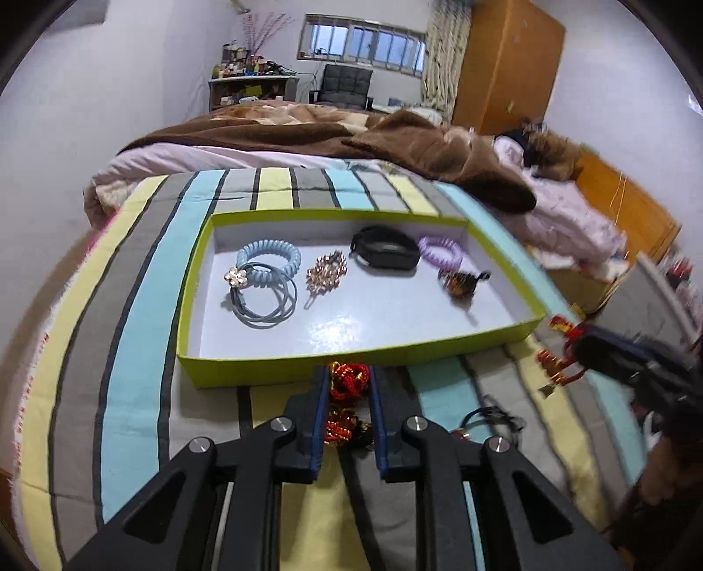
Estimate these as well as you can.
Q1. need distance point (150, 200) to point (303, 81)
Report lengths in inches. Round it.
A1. Roughly 101 in in a straight line.

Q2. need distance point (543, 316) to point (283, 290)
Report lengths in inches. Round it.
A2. Roughly 9 in in a straight line.

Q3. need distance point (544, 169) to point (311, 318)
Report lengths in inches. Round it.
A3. Roughly 67 in in a straight line.

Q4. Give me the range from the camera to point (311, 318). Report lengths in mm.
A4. 190 mm or so.

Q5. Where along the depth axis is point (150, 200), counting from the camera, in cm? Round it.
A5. The depth is 28 cm.

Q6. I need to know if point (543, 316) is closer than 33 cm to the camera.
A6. yes

